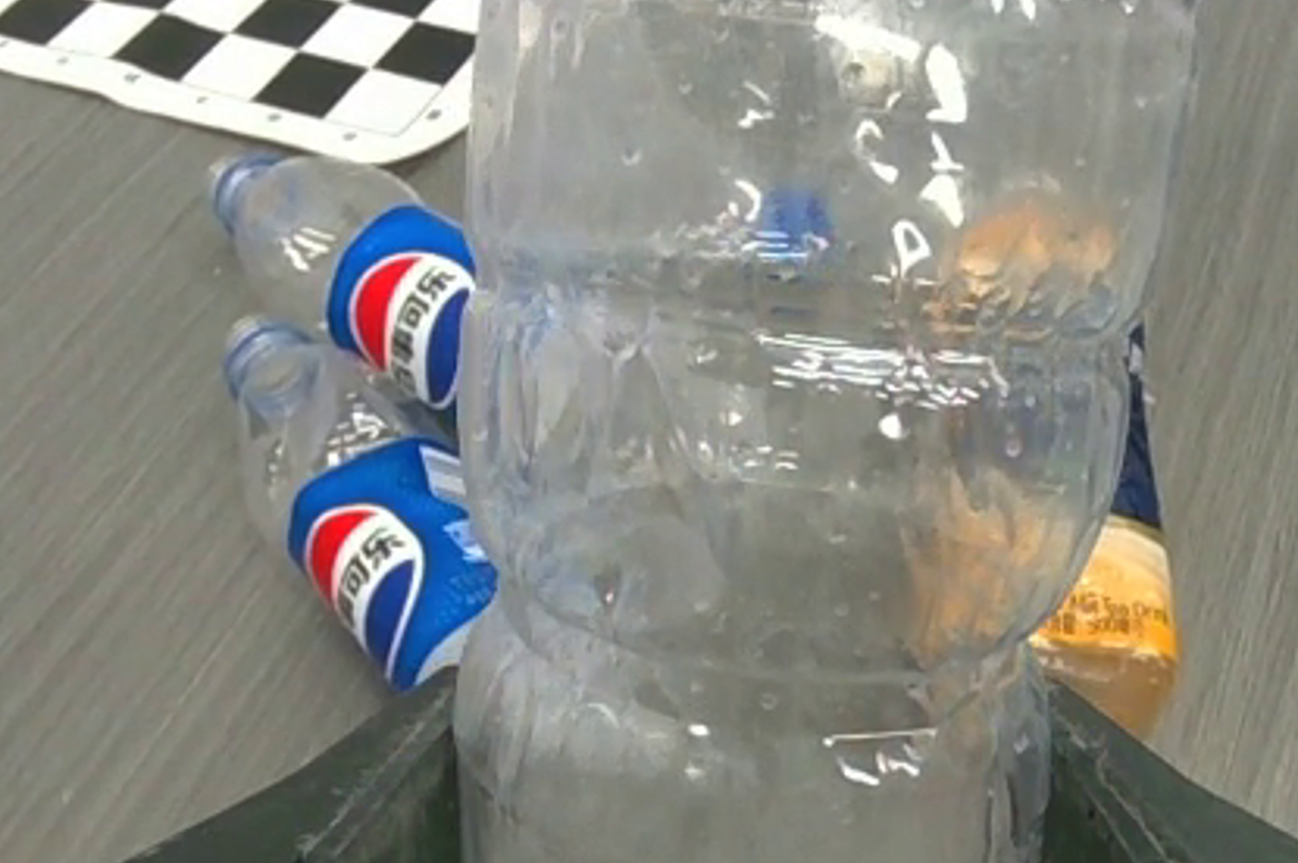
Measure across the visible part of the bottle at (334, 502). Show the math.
Real span ≈ 5.0 cm
Edge pixels: (285, 545), (419, 432)
Span in pixels = √((419 − 285)² + (545 − 432)²) = 175 px
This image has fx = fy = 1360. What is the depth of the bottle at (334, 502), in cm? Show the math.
Distance = focal length × real span / span in pixels = 1360 × 5.0 / 175 = 38.9 cm
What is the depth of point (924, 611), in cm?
10.7
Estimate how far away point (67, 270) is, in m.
0.516
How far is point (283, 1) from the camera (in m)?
0.609
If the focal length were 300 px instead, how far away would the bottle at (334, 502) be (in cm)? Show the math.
Distance = focal length × real span / span in pixels = 300 × 5.0 / 175 = 8.6 cm
